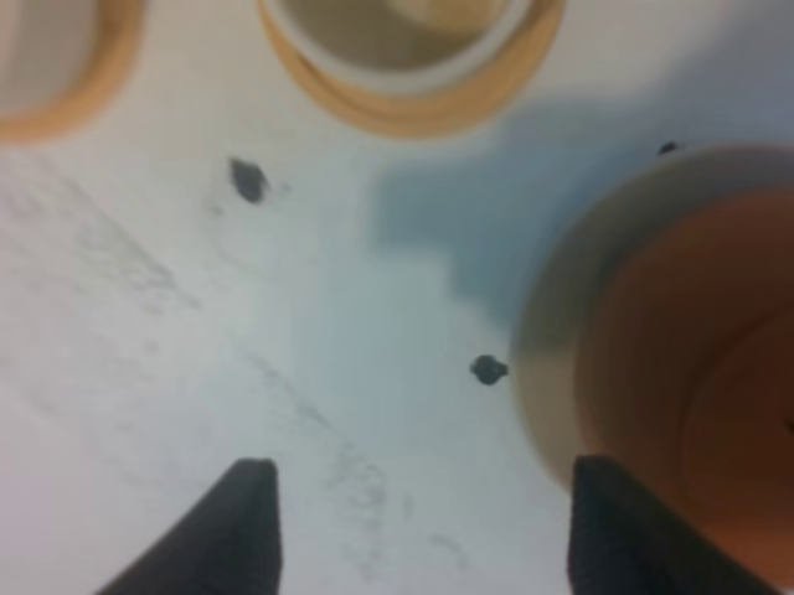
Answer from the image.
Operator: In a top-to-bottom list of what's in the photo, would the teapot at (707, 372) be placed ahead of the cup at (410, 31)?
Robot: no
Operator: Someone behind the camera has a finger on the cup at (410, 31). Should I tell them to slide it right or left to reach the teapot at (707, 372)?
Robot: right
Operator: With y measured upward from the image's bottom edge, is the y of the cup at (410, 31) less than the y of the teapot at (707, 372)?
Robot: no
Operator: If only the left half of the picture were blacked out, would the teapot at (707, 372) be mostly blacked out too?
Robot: no
